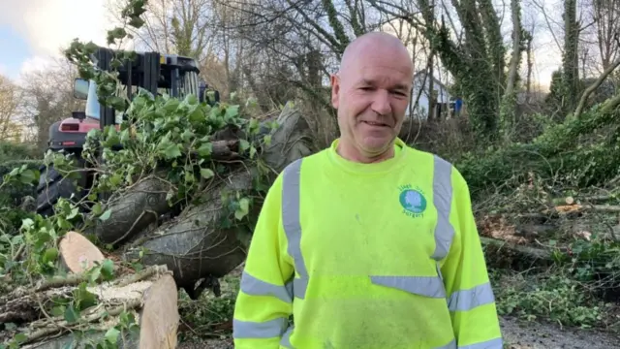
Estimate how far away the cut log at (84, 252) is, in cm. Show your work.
Edge pixels: (63, 236), (93, 266)
Real span: about 24.1 cm
Apparent span = sqrt((93 - 63)^2 + (266 - 236)^2) = 42 px
Focal length: about 550 px
Depth = focal length * real span / apparent span = 550 * 24.1 / 42 = 315.6 cm
